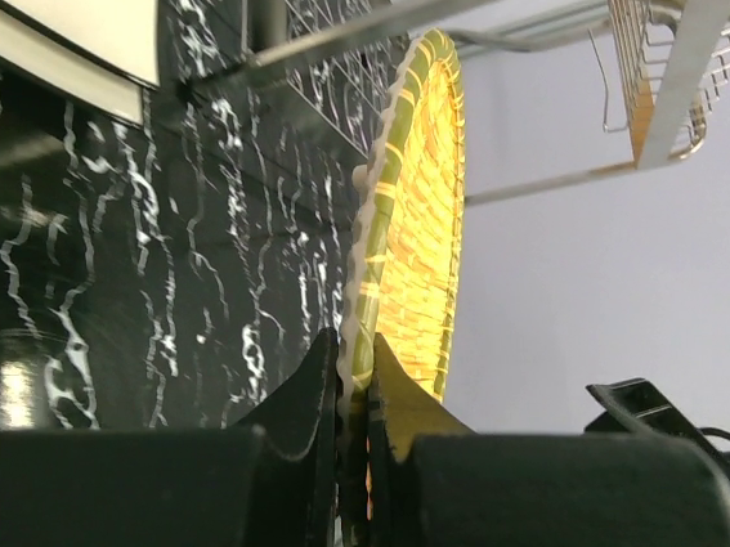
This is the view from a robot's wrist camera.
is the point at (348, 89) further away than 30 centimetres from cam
Yes

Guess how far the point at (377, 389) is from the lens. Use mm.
98 millimetres

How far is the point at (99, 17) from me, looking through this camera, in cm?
27.4 centimetres

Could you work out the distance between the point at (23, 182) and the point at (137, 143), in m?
0.088 metres

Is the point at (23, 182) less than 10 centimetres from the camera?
No

